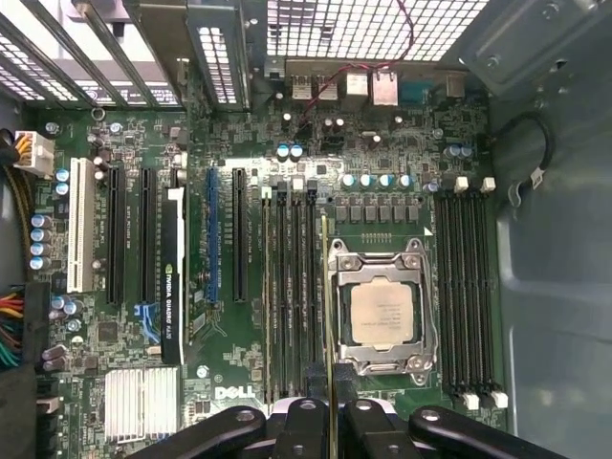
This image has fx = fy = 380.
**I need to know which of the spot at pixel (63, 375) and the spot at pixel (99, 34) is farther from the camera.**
The spot at pixel (63, 375).

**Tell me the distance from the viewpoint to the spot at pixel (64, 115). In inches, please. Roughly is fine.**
10 inches.

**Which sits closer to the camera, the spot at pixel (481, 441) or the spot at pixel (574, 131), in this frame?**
The spot at pixel (481, 441).

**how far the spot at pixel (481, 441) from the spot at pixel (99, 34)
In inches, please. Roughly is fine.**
9 inches.

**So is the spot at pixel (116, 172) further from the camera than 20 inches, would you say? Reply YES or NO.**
NO.

